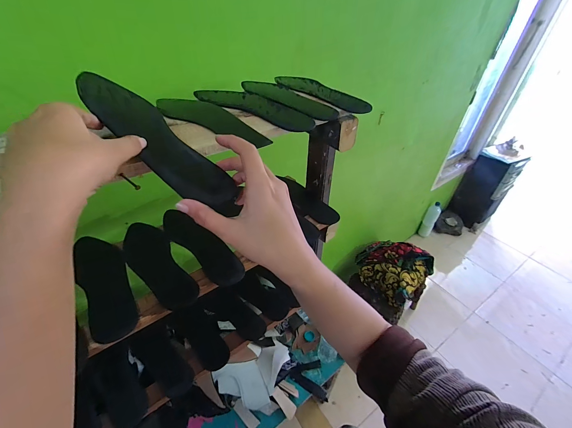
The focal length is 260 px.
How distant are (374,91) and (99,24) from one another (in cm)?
103.1

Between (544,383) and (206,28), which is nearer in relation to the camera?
(206,28)

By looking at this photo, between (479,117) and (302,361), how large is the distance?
2191 millimetres

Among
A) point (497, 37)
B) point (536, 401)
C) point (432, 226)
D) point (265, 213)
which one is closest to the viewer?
point (265, 213)

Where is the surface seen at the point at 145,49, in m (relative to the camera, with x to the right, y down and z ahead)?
(-0.368, -0.431, 0.673)

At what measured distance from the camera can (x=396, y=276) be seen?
133.6 centimetres

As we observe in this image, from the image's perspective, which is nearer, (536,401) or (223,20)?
(223,20)

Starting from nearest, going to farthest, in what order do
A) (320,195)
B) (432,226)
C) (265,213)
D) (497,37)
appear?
(265,213) → (320,195) → (497,37) → (432,226)

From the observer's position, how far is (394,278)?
4.385ft

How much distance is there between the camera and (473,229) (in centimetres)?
225.3

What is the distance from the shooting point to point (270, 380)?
2.092ft

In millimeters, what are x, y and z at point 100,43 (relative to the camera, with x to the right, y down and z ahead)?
(-442, -406, 613)

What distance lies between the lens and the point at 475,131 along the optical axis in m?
2.029

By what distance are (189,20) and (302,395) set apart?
3.485 feet

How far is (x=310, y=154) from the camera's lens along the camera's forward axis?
57.0 centimetres

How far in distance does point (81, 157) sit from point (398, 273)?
1.425 meters

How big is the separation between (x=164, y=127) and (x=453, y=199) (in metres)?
2.482

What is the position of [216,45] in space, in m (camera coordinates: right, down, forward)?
(-0.193, -0.467, 0.712)

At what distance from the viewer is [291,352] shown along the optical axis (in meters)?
0.801

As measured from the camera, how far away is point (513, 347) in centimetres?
147.1

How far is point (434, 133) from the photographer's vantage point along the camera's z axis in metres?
1.368

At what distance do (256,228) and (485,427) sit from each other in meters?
0.259

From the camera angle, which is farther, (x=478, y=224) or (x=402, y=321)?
(x=478, y=224)
